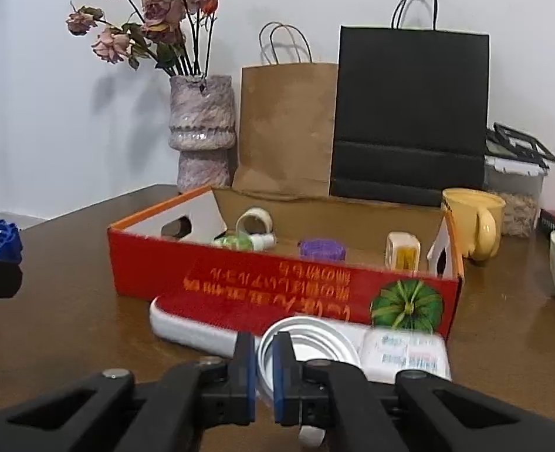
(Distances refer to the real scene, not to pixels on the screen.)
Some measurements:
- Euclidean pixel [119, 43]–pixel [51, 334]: 59.5 cm
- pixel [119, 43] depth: 73.4 cm
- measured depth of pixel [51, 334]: 34.5 cm
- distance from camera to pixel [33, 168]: 119.7 cm
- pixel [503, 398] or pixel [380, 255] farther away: pixel [380, 255]
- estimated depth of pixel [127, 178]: 106.4 cm
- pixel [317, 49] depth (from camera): 80.4 cm
